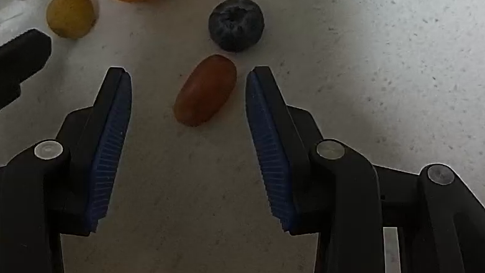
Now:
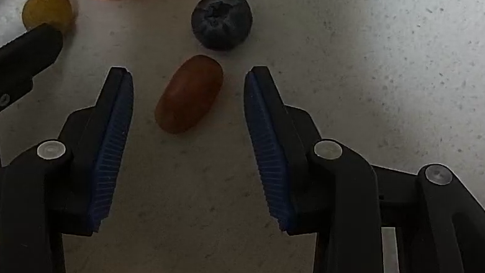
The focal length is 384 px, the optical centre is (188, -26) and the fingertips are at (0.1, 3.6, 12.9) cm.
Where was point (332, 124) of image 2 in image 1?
[332, 122]
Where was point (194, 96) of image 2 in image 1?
[208, 93]
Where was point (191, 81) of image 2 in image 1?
[207, 79]
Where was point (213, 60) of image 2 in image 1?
[228, 60]
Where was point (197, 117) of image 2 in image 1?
[211, 112]
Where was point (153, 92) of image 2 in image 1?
[171, 89]
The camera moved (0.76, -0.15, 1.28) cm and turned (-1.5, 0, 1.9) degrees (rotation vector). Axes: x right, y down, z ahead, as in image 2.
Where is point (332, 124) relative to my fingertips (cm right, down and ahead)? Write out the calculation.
In image 1: (332, 122)
Lens distortion: significant, but it mostly cancels in the depth
Without the rotation = (332, 122) rotated by (1.5, 0, -1.9) degrees = (335, 106)
Shift in y = 106 − 124 = -18 px
Pixels from centre = 106 − (-26) = 132 px
Depth = (focal length × move down − pixels from centre × move ahead) ÷ shift = (384 × (-0.15) − 132 × 1.28) ÷ (-18) = (-57.6 − 168.96) ÷ (-18) = -226.56 ÷ (-18) = 12.6 cm
Right of the camera ≈ 5.3 cm
Down from the camera ≈ 5.5 cm
From the fingertips = (right, down, depth) − fingertips = (5.3, 5.5, 12.6) − (0.1, 3.6, 12.9) = (5.2, 1.9, -0.3) cm
Would the fingertips close on that exact spot? no
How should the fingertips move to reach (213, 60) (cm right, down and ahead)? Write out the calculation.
In image 1: (228, 60)
Lens distortion: small
Without the rotation = (228, 60) rotated by (1.5, 0, -1.9) degrees = (230, 48)
Shift in x = 230 − 213 = 17 px
Pixels from centre = 230 − 188 = 42 px
Depth = (focal length × move right − pixels from centre × move ahead) ÷ shift = (384 × 0.76 − 42 × 1.28) ÷ 17 = (291.84 − 53.76) ÷ 17 = 238.08 ÷ 17 = 14.0 cm
Right of the camera = (x − centre x) × depth ÷ focal length = (213 − 188) × 14.0 ÷ 384 = 0.9 cm
Down from the camera = (y − centre y) × depth ÷ focal length = (60 − (-26)) × 14.0 ÷ 384 = 3.1 cm
From the fingertips = (right, down, depth) − fingertips = (0.9, 3.1, 14.0) − (0.1, 3.6, 12.9) = (0.8, -0.5, 1.1) cm
Would the fingertips close on that exact spot? maybe
